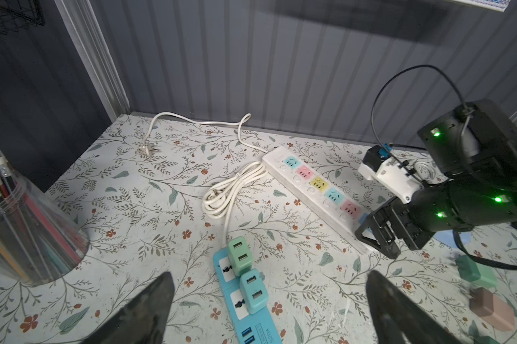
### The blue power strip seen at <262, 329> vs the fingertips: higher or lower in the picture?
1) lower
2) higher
1) lower

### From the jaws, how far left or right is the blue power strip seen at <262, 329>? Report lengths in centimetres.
left: 0.8 centimeters

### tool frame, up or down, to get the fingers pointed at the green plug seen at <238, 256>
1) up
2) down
2) down

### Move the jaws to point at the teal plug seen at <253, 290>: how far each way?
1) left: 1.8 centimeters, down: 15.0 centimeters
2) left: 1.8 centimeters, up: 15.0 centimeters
1) left: 1.8 centimeters, down: 15.0 centimeters

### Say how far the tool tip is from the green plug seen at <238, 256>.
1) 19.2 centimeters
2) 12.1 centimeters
1) 19.2 centimeters

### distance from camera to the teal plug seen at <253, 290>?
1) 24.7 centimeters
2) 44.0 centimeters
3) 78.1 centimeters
1) 24.7 centimeters

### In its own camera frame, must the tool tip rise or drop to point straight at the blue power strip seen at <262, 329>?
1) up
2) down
2) down

